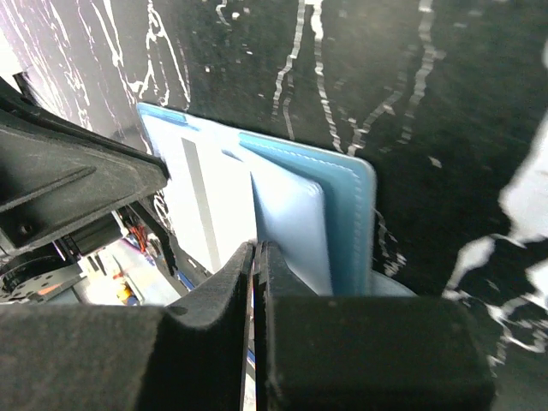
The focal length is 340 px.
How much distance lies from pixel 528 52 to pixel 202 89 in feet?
0.37

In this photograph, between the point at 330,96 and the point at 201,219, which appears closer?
the point at 330,96

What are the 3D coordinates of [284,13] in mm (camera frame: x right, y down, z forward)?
(3, -53, 90)

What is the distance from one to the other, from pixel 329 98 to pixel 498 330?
0.251 ft

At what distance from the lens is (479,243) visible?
80 mm

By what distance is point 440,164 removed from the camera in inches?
3.07

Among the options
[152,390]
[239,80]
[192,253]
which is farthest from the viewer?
[192,253]

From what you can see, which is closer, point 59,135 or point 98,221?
point 59,135

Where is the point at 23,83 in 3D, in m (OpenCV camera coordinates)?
(-0.382, -0.190, 0.506)

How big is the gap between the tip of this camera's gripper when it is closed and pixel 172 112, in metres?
0.08

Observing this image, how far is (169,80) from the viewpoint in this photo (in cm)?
15.7

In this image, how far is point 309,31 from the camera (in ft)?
0.28

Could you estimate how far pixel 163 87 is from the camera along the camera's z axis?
6.50 inches

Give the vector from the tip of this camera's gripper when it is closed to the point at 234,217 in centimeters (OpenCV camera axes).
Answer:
(-1.0, -1.3, 0.6)

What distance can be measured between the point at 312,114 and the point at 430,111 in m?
0.04

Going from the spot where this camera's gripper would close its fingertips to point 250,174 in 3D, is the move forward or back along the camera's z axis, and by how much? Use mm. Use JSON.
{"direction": "back", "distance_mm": 19}

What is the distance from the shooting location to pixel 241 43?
108mm

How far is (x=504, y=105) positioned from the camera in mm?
63

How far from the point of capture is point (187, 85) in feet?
0.48

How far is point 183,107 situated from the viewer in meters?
0.16

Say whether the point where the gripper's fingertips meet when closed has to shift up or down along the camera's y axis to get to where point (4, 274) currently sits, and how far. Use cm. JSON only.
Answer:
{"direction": "down", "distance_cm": 3.9}

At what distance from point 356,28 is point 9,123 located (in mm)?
154

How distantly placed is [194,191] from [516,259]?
0.460 ft

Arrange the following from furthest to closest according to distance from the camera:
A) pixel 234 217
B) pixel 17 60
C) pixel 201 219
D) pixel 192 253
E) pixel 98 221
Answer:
pixel 17 60 → pixel 98 221 → pixel 192 253 → pixel 201 219 → pixel 234 217

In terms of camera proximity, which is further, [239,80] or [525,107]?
[239,80]

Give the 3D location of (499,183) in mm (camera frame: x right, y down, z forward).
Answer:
(47, -5, 70)

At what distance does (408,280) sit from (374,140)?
4.5 centimetres
